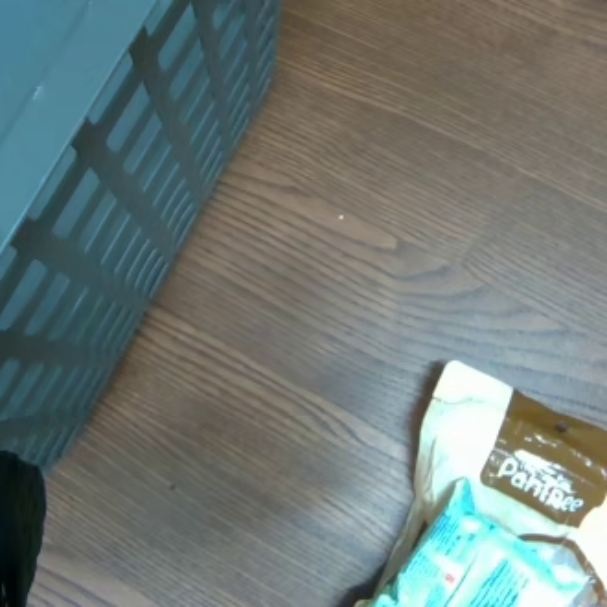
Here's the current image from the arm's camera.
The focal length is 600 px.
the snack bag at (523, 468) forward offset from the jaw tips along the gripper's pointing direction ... 19.5 centimetres
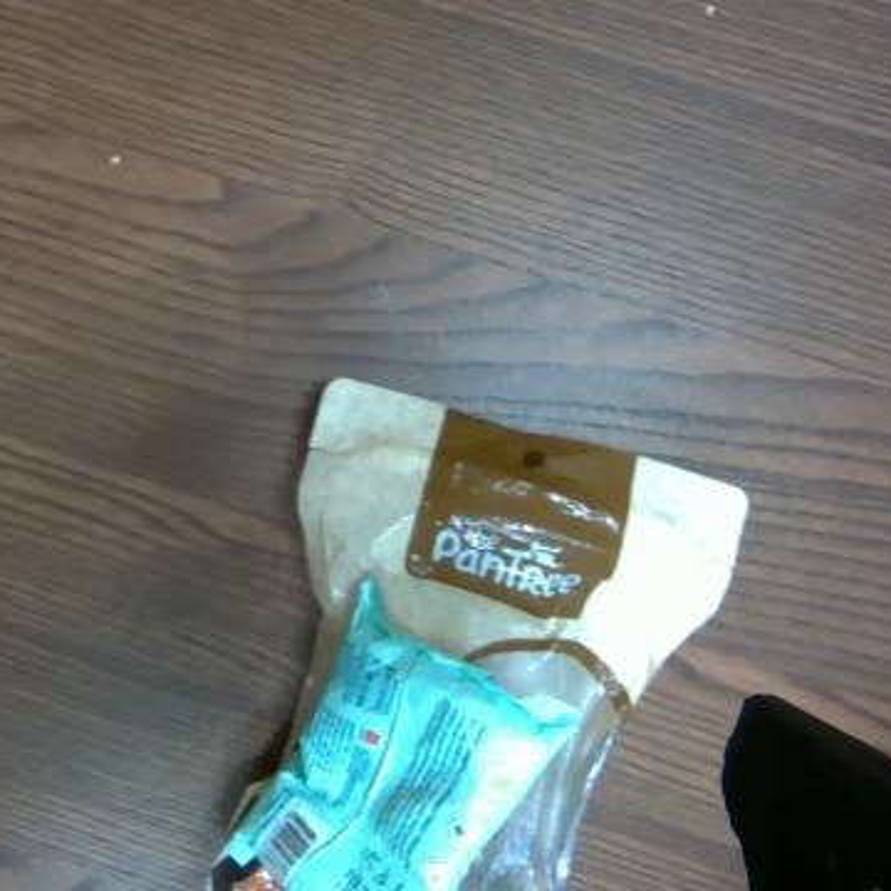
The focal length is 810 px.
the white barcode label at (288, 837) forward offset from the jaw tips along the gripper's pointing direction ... 12.3 centimetres
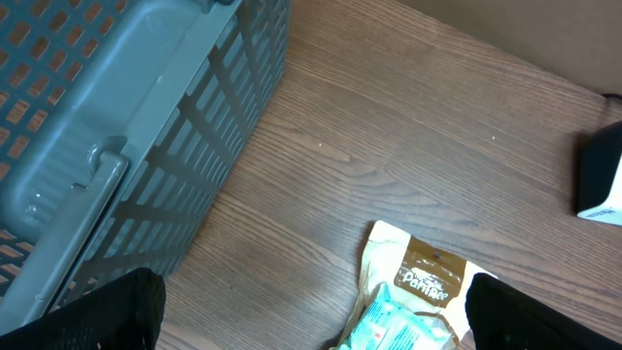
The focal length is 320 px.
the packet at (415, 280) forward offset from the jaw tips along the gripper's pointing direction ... 19.4 centimetres
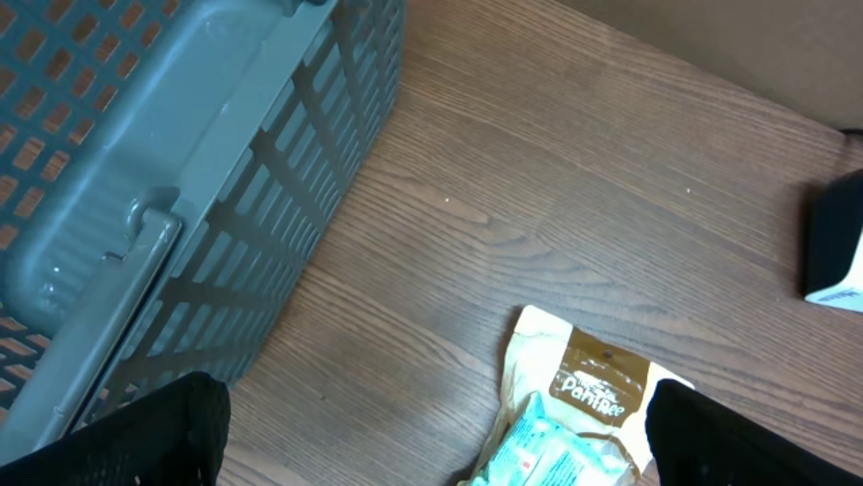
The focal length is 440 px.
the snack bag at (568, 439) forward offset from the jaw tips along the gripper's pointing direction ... 15.7 centimetres
